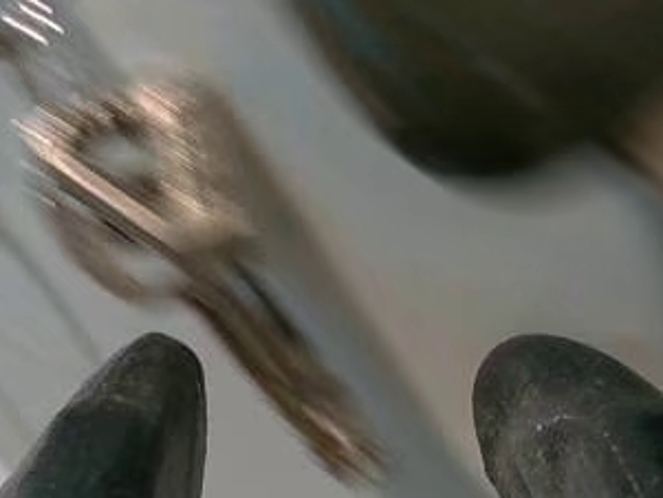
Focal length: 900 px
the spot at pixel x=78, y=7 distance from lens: 4.3 inches.
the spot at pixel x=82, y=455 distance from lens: 2.7 inches.
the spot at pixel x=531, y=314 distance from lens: 3.6 inches.
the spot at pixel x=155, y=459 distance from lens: 2.8 inches.
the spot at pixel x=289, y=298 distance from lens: 4.4 inches.
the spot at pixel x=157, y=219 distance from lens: 4.6 inches.
